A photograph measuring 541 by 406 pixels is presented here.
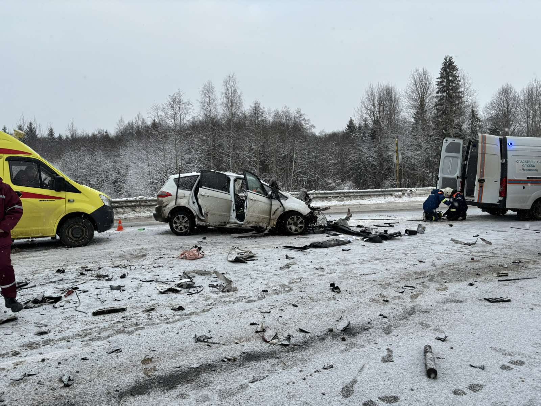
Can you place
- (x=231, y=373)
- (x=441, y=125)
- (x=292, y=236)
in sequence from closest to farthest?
(x=231, y=373)
(x=292, y=236)
(x=441, y=125)

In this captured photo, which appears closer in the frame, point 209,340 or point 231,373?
point 231,373

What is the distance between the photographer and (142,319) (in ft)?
12.2

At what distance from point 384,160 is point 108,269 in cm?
3884

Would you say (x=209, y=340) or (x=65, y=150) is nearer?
(x=209, y=340)

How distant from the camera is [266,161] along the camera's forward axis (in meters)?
36.3

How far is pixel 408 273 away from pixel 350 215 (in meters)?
5.27

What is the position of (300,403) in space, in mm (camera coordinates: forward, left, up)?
(2324, -207, -1399)

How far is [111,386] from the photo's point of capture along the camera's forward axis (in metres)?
2.55

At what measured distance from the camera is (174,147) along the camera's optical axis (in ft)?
101

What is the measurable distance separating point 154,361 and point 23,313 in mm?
2226

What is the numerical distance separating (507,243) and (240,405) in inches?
299

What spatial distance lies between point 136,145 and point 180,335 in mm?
40571

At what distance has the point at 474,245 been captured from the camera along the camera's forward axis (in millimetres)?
7254

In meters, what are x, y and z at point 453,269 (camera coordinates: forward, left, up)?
(5.55, -3.07, -1.11)

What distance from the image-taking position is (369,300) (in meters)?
4.20

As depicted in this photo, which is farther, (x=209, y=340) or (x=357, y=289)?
(x=357, y=289)

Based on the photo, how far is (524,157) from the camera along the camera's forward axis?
34.2ft

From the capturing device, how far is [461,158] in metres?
11.6

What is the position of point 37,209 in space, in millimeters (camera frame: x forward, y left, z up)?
(7633, 5347, -144)

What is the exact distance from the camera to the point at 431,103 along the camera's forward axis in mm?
40875

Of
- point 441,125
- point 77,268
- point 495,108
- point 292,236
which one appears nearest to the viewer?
point 77,268

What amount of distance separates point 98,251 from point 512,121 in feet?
184
